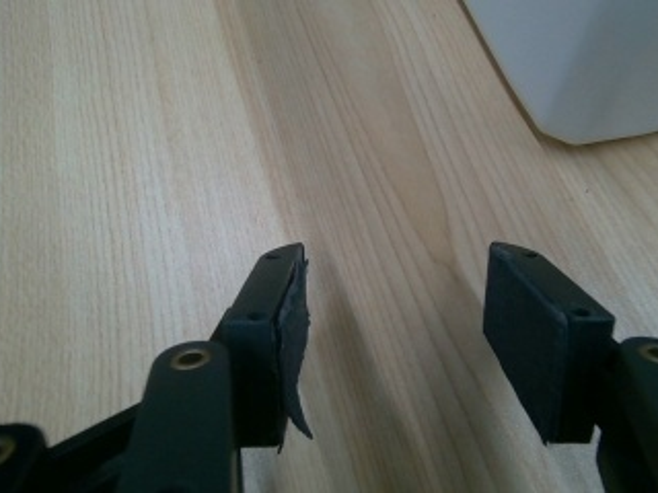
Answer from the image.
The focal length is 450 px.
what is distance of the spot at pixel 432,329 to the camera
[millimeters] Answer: about 109 mm
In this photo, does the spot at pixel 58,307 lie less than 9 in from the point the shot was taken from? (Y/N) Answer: Y
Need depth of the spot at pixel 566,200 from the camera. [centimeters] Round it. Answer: about 12 cm
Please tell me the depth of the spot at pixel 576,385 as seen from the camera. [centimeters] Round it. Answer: about 7 cm
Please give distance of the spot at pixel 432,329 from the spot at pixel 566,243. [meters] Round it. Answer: about 0.04 m
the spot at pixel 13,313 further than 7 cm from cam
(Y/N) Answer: Y
